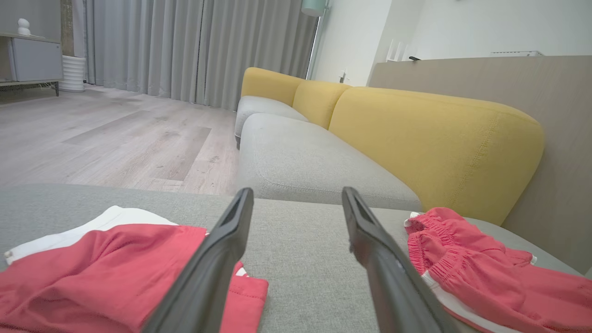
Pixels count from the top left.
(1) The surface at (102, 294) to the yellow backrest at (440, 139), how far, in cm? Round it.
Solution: Around 89 cm.
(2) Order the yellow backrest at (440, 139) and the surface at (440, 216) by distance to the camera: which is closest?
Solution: The surface at (440, 216).
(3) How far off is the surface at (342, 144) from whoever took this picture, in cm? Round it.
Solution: Around 111 cm.
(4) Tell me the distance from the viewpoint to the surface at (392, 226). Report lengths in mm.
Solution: Around 399 mm.
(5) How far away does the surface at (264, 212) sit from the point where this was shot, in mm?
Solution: Around 364 mm.
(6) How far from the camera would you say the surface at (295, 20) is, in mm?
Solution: Around 3160 mm.
